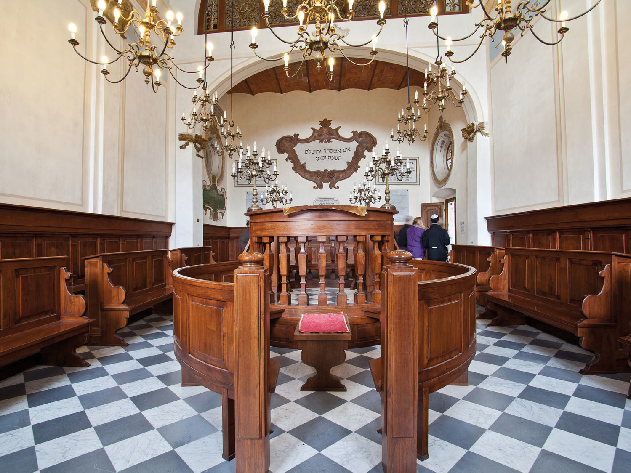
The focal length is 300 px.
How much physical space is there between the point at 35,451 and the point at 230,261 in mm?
1820

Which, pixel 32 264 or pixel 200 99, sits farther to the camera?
pixel 200 99

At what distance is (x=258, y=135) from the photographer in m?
11.5

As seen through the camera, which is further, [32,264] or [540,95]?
[540,95]

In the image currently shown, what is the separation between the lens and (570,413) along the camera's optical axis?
2013 mm

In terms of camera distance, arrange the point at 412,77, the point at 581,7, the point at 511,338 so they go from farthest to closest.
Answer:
the point at 412,77 → the point at 581,7 → the point at 511,338

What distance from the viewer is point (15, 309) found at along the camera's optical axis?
97.0 inches

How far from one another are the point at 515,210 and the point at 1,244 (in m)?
8.14

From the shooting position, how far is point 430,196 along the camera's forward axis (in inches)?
429

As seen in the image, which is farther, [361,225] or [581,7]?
[581,7]

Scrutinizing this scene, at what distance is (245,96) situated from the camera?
11.5 metres

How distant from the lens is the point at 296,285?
6.87 meters

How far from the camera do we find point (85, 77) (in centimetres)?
464

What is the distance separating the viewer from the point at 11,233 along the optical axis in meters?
3.43

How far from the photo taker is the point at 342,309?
299 centimetres

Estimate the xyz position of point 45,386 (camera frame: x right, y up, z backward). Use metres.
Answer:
(-2.21, -1.23, -2.38)

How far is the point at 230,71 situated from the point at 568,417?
328 inches

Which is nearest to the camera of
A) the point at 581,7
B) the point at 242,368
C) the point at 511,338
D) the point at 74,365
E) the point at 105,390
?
the point at 242,368

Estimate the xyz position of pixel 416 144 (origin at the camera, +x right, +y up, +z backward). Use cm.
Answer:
(376, 344, -1104)

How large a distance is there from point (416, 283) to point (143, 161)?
654 cm

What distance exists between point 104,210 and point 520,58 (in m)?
8.30

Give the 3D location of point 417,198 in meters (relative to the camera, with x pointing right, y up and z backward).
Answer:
(3.78, 1.42, -11.02)

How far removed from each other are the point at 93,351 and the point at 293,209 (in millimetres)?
2677
